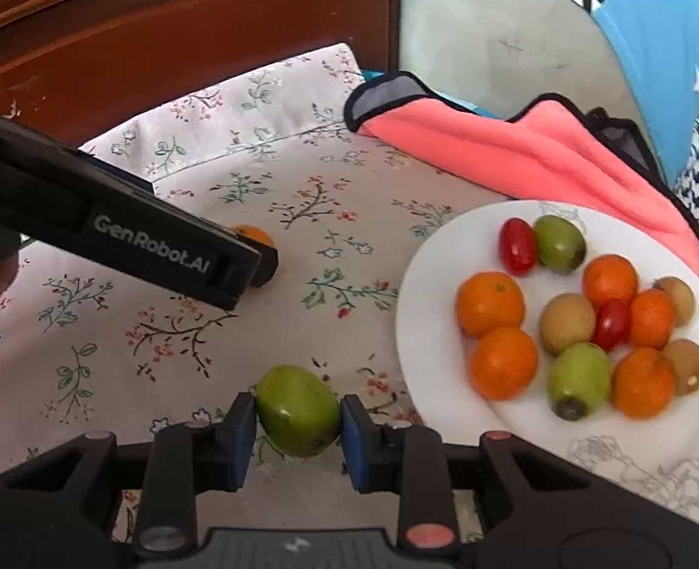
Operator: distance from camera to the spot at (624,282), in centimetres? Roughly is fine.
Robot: Roughly 20 cm
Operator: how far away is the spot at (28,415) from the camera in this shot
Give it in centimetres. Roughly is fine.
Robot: Roughly 17 cm
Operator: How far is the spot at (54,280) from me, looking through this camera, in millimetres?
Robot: Roughly 232 mm
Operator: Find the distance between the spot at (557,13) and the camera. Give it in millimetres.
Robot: Roughly 294 mm
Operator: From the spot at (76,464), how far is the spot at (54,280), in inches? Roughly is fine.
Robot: Roughly 8 in
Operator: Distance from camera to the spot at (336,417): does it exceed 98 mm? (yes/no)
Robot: Yes
